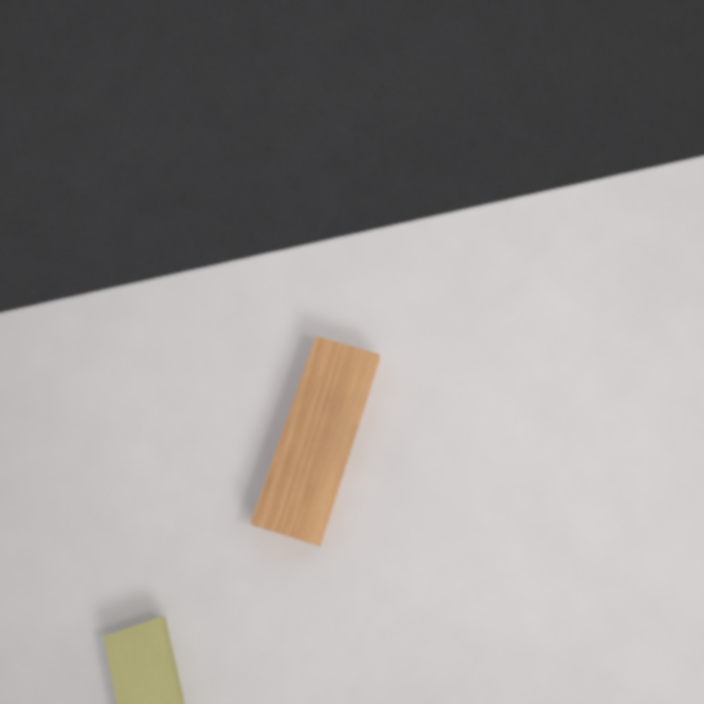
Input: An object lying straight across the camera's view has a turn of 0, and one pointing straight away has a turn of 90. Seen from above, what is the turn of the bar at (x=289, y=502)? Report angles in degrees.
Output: ~72 deg.
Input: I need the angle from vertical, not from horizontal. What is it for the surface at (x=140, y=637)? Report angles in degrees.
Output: ~90 deg.
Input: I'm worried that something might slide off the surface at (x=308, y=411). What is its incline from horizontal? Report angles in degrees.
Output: ~0 deg.
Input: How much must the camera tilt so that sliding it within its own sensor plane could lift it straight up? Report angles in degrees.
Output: ~72 deg.
